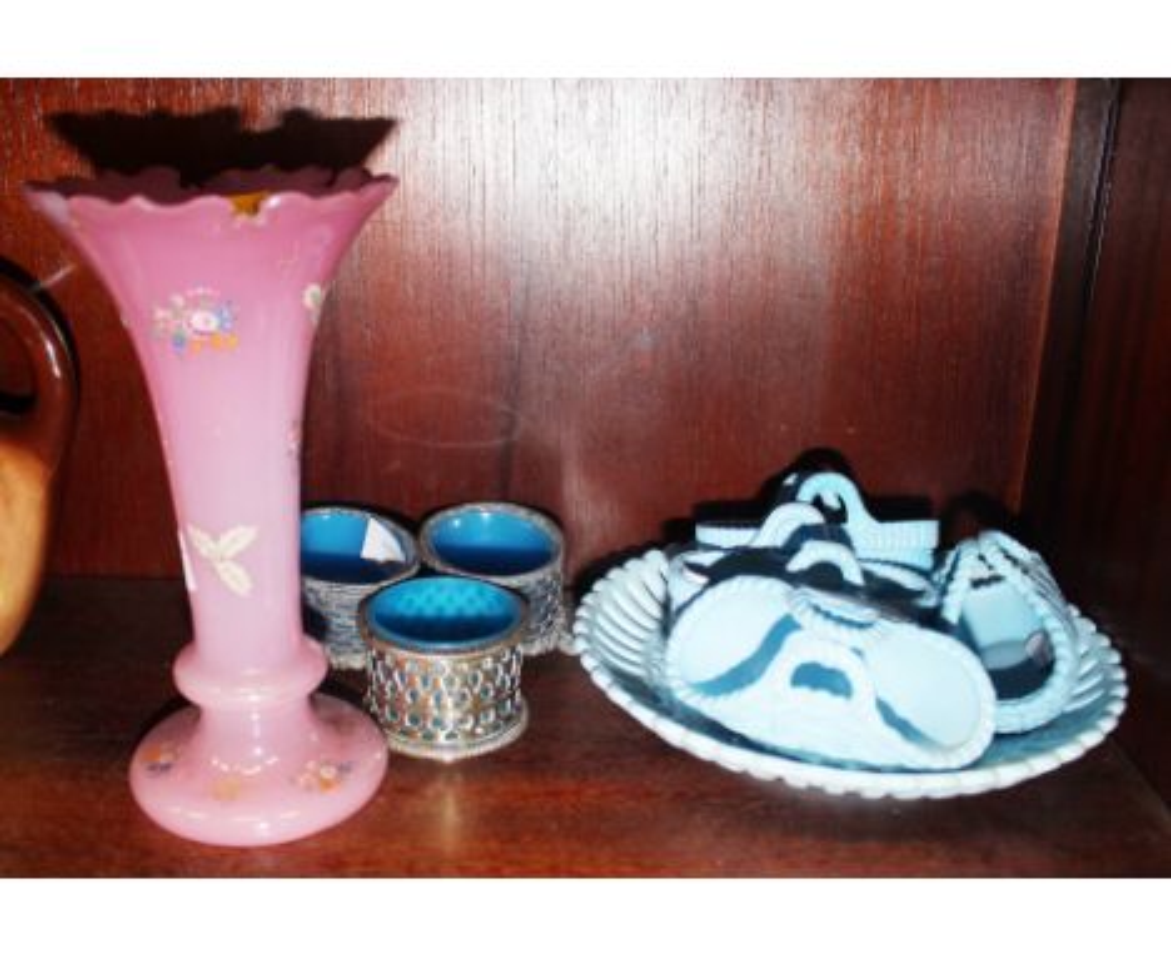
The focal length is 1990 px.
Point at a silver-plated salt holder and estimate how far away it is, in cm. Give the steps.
Position in the image: (446, 666)
Endpoints: (429, 579), (461, 759)
Span in the image = √((461 - 429)² + (759 - 579)²) = 183 px
True span ≈ 7.0 cm
Distance from the camera = focal length · true span / span in the image = 1990 · 7.0 / 183 = 76.1 cm
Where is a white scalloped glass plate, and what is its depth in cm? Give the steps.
Position in the image: (634, 686)
Endpoints: (574, 646), (1099, 742)
Span in the image = √((1099 - 574)² + (742 - 646)²) = 534 px
True span ≈ 20.0 cm
Distance from the camera = focal length · true span / span in the image = 1990 · 20.0 / 534 = 74.5 cm
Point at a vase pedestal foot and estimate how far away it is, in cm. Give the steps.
Position in the image: (258, 772)
Endpoints: (131, 787), (384, 757)
Span in the image = √((384 - 131)² + (787 - 757)²) = 255 px
True span ≈ 9.4 cm
Distance from the camera = focal length · true span / span in the image = 1990 · 9.4 / 255 = 73.4 cm
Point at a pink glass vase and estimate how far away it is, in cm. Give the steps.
Position in the image: (233, 479)
Endpoints: (208, 183), (263, 839)
Span in the image = √((263 - 208)² + (839 - 183)²) = 658 px
True span ≈ 23.2 cm
Distance from the camera = focal length · true span / span in the image = 1990 · 23.2 / 658 = 70.2 cm
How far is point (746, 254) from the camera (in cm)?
85.3
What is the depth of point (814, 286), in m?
0.857
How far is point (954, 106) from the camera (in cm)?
83.0
